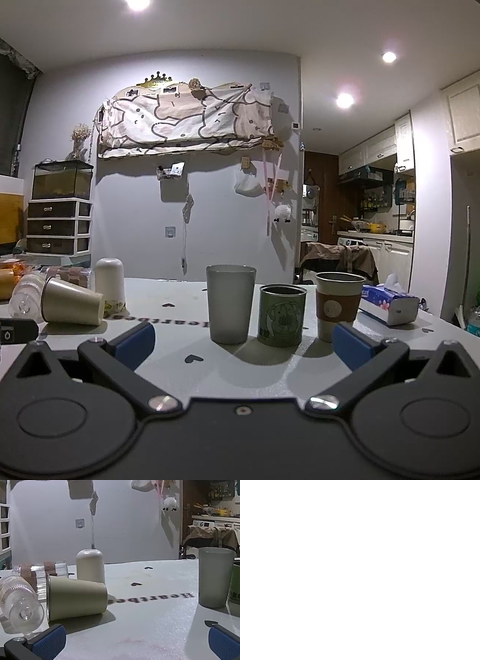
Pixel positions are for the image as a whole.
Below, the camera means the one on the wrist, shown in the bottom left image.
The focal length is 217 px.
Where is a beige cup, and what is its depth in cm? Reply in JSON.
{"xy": [77, 601], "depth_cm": 34.2}
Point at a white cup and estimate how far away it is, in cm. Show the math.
Location: (90, 565)
Edges: (76, 568), (103, 566)
Size in pixels = √((103 − 76)² + (568 − 566)²) = 27 px
Physical size ≈ 5.8 cm
Distance = focal length × physical size / size in pixels = 217 × 5.8 / 27 = 46.6 cm
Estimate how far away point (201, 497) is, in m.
3.424
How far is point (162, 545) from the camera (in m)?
1.409
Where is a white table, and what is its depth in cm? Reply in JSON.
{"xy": [137, 642], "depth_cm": 30.0}
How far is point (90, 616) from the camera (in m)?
0.381
